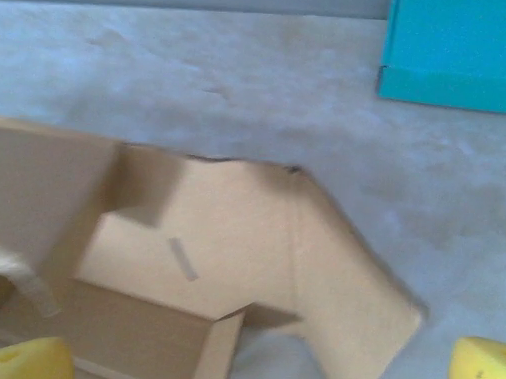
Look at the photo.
To touch the teal box at (477, 40), the robot must shift its gripper 0.16 m right, 0.06 m up and 0.25 m forward.
